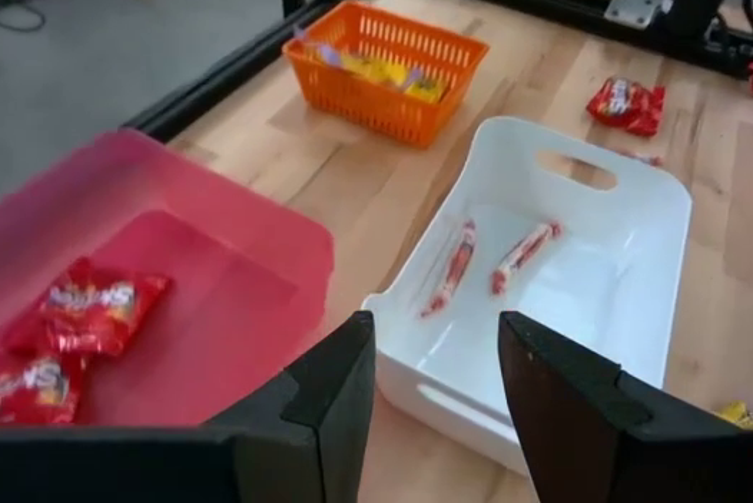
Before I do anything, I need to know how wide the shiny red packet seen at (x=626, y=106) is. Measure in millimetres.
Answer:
64
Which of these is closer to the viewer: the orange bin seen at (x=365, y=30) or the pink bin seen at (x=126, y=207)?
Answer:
pink bin
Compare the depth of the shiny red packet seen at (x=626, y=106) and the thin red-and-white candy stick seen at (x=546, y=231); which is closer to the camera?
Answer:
thin red-and-white candy stick
